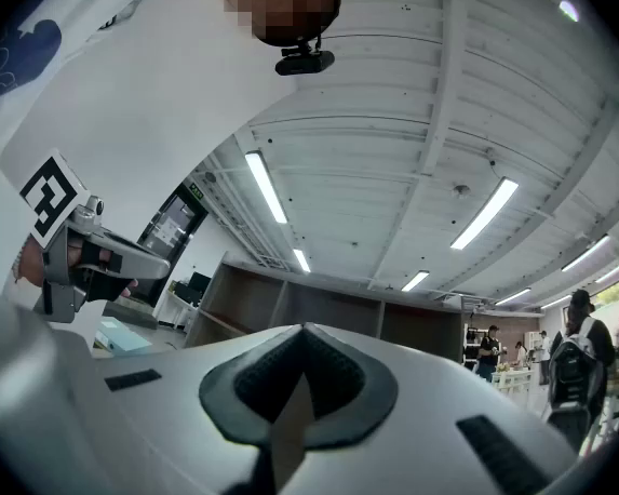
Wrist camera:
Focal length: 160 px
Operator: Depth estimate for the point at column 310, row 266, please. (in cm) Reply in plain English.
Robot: Measured from the camera, the point at column 310, row 266 is 476.3 centimeters away.
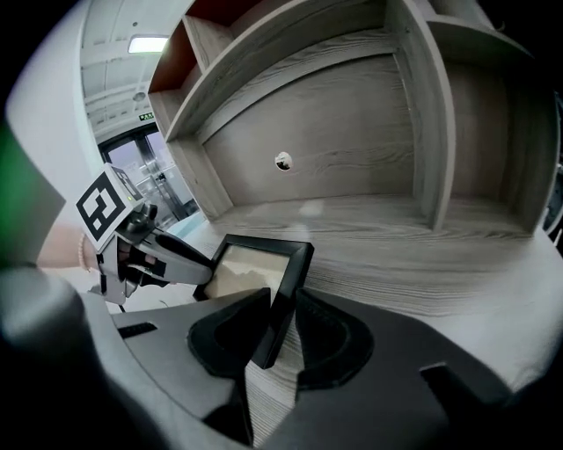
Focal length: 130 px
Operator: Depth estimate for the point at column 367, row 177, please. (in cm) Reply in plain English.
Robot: Measured from the camera, the point at column 367, row 177 is 25.7 centimeters away.
